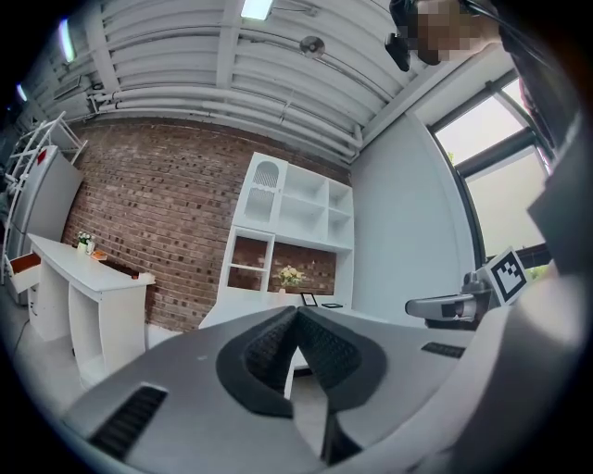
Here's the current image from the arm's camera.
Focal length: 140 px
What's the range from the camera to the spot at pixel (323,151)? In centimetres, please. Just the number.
173.1

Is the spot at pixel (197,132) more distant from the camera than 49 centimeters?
Yes

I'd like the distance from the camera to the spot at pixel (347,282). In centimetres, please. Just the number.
112.0

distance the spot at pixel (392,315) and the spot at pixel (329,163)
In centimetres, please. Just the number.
192.9

